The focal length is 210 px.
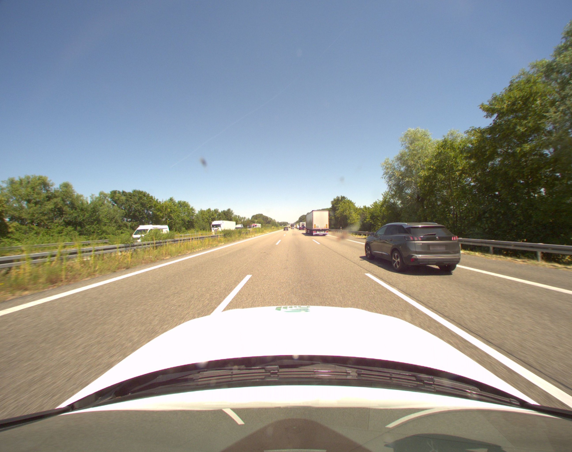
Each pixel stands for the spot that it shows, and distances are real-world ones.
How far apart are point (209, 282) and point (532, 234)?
15.8 metres

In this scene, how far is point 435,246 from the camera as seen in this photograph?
552cm

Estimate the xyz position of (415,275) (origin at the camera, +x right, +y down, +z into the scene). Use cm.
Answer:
(353, 141, 603)

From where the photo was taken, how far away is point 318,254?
11.5 meters

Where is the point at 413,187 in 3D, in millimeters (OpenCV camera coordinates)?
(12478, -3710, 21563)

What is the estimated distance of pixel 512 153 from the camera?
39.9ft

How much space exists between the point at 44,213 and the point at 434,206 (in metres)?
46.5

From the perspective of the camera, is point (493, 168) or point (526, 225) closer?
point (526, 225)

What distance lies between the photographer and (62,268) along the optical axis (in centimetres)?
637

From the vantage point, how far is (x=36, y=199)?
26465mm

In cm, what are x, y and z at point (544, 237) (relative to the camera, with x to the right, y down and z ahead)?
(1305, 64, 1097)

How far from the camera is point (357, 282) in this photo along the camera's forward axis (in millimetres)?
5738

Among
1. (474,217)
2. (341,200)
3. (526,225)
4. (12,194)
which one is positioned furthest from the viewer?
(341,200)

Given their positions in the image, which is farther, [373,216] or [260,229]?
[260,229]

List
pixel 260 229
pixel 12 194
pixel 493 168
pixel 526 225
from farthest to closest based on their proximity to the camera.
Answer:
pixel 260 229
pixel 12 194
pixel 493 168
pixel 526 225

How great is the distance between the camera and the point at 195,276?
268 inches

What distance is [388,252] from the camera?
771cm

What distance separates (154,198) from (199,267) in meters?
50.5

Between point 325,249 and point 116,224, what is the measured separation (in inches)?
1565

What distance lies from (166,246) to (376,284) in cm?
1165

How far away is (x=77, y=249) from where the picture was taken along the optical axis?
25.5 feet

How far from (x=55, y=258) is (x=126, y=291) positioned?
3813 mm

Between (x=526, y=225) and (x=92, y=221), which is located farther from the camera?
(x=92, y=221)
